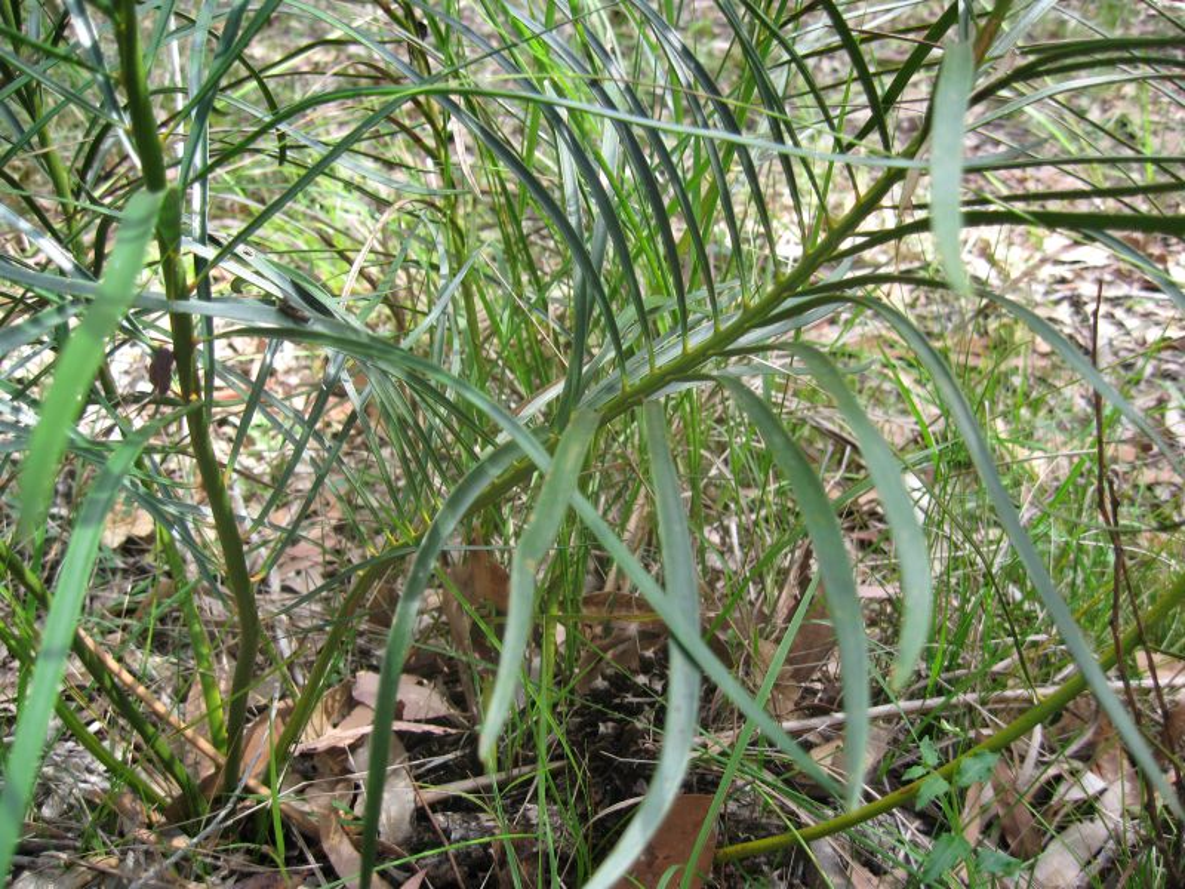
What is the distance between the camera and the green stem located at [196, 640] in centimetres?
94.1 cm
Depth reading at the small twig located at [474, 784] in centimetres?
97.0 cm
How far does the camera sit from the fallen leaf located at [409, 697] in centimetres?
105.4 cm
